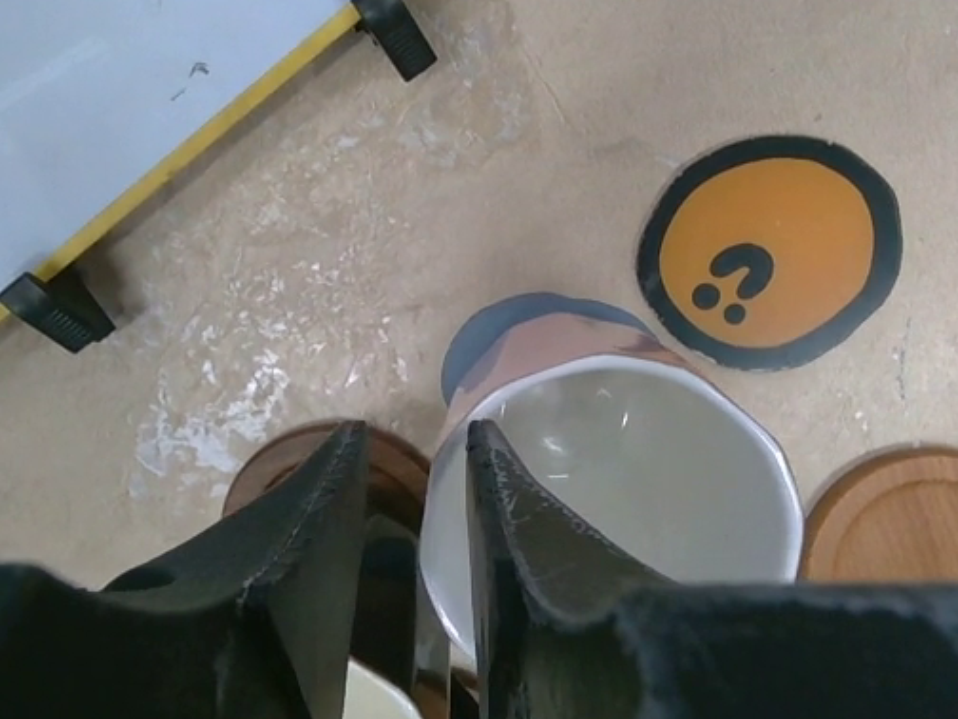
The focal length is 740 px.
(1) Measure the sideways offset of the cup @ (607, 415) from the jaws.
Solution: Best guess: 6.2 cm to the right.
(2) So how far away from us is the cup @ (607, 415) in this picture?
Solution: Close to 26.3 cm.
